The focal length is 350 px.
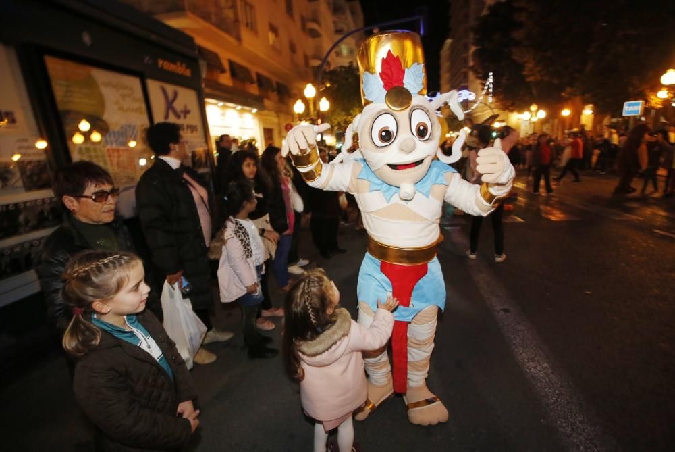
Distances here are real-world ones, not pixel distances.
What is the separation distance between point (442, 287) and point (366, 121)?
1.19 meters

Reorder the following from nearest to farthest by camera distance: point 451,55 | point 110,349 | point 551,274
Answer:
point 110,349 < point 551,274 < point 451,55

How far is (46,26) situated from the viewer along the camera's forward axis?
3.77 meters

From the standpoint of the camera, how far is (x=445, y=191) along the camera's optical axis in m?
2.22

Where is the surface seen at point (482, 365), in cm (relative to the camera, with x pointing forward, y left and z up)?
(284, -117, -112)

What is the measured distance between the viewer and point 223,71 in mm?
11617

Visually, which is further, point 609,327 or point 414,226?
point 609,327

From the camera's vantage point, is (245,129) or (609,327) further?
(245,129)

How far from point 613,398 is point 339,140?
293 cm

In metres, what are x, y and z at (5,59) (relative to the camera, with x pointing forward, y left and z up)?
(3.46, 3.25, 1.62)

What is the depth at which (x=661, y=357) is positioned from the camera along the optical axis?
2.79 meters

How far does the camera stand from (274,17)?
1756cm

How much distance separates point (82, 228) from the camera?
2051 millimetres

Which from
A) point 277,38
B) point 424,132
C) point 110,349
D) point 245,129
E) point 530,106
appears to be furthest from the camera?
point 530,106

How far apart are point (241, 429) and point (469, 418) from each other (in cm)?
152

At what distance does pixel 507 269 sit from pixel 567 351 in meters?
1.92

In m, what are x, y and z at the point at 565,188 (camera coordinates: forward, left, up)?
(11.09, -7.14, 1.19)

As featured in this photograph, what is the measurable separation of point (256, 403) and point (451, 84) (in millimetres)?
85409

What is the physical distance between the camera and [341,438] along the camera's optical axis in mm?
1961

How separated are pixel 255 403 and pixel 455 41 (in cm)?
7311

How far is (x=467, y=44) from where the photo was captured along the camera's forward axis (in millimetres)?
52312

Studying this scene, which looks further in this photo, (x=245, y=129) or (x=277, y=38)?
(x=277, y=38)

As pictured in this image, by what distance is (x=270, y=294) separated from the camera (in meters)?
4.48
